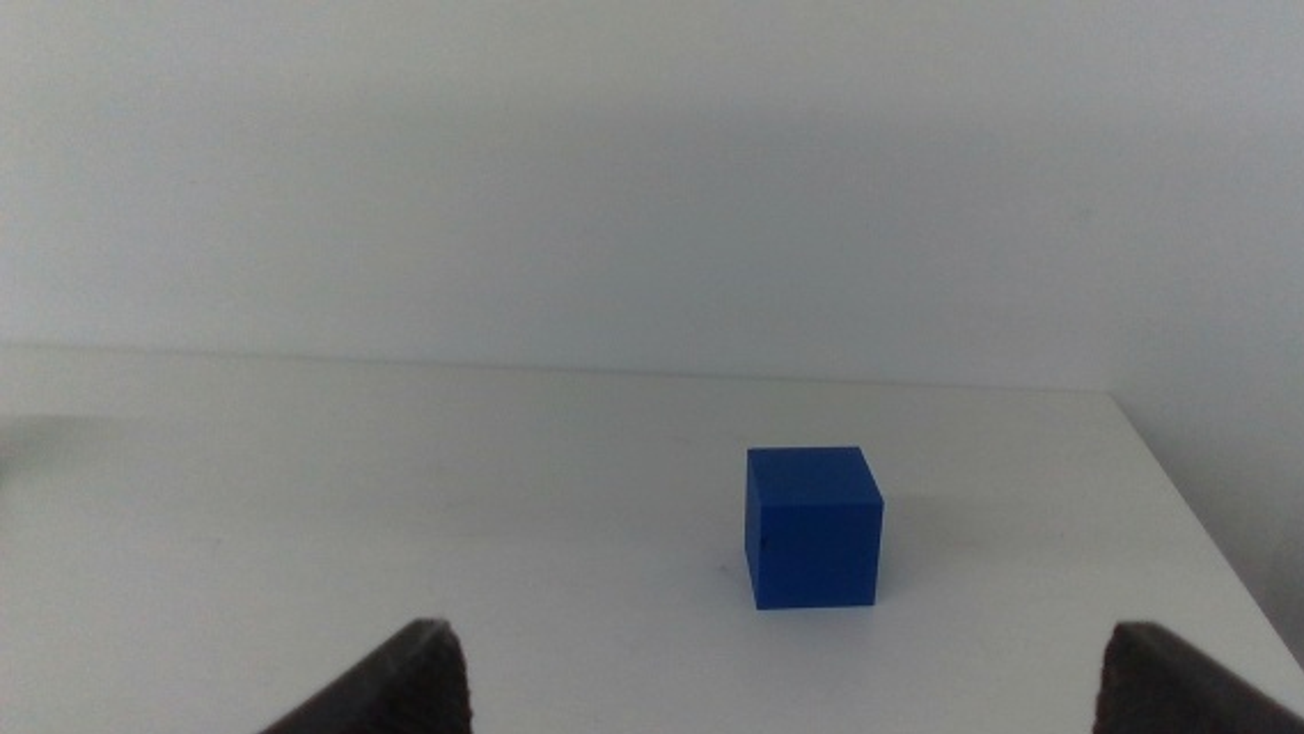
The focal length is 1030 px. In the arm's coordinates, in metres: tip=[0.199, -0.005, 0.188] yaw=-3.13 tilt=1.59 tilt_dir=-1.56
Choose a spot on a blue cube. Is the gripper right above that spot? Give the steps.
Blue cube: at (812, 505)
Spot straight below the gripper: below the picture
Gap right in the picture ≈ 0.025 m
Gap up in the picture ≈ 0.275 m
Picture right, in the arm's axes = (cos(yaw), sin(yaw)) = (cos(-3.13), sin(-3.13)) = (-1.000, -0.012)
Picture up, in the arm's axes = (-sin(yaw), cos(yaw)) = (0.012, -1.000)
Move = gap right × picture right + gap up × picture up = 0.025 × (-1.000, -0.012) + 0.275 × (0.012, -1.000) = (-0.022, -0.275) m
Goal = tip + move = (0.199, -0.005) + (-0.022, -0.275) = (0.177, -0.280) m
Length of the move = √((-0.022)² + (-0.275)²) = 0.276 m
Lined up (within 0.02 m)? 0.276 ≥ 0.02, so no
